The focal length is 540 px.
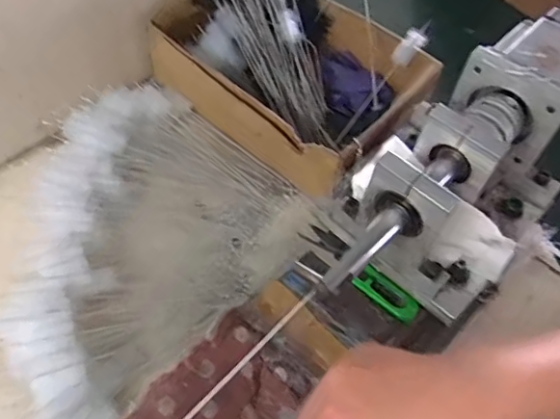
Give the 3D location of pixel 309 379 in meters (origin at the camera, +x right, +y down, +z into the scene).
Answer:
(0.021, 0.125, 0.415)

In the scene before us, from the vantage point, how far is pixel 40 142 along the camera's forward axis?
0.58 metres

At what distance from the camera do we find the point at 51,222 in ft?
1.62

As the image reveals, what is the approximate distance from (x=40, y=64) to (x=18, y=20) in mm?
50

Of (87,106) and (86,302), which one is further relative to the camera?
(87,106)

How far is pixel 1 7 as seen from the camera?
47.1cm

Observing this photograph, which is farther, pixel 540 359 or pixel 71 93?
pixel 71 93

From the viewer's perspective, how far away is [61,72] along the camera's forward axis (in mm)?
550

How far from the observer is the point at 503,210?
1.608 feet

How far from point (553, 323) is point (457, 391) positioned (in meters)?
0.24

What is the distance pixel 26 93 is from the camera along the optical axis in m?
0.53

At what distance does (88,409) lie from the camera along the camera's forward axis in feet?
1.39

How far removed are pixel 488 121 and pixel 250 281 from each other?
0.25 metres

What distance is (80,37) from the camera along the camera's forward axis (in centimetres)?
55.6

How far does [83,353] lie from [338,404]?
20.9 cm

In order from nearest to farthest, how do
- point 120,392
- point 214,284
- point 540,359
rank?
point 540,359, point 120,392, point 214,284

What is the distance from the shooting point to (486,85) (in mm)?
461

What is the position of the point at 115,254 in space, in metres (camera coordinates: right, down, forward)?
(-0.154, 0.042, 0.499)

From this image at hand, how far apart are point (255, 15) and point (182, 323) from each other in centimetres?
34.5

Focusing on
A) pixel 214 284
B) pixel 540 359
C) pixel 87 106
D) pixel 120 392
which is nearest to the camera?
pixel 540 359

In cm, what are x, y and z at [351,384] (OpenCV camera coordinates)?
(4.0, 10.1, 32.9)

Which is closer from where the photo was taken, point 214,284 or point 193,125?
point 214,284

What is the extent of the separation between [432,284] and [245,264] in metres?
0.18
